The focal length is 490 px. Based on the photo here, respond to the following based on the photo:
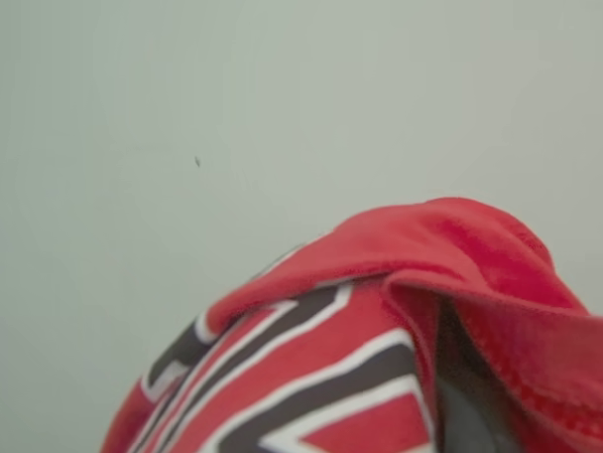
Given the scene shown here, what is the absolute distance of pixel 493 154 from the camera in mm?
462

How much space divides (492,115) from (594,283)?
0.748ft

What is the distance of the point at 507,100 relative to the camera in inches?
17.69

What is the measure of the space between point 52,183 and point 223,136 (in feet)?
0.493

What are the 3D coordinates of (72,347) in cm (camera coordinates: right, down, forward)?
(-21.4, 11.7, 51.6)

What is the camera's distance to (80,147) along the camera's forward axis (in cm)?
47.4

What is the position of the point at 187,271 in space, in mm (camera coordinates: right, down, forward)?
(-105, 44, 497)

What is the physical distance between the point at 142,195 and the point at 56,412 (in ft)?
0.791

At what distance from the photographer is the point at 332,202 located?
478 mm

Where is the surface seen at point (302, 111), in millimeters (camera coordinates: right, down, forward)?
(3, -104, 460)

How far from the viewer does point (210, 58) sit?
1.488 ft

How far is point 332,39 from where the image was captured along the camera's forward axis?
17.54 inches

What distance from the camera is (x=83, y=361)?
51.9 cm

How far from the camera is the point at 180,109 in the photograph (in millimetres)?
464

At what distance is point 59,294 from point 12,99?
171 mm

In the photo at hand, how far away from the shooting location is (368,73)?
0.451 m

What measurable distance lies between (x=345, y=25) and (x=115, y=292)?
1.064 ft

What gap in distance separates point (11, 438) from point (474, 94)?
22.45 inches
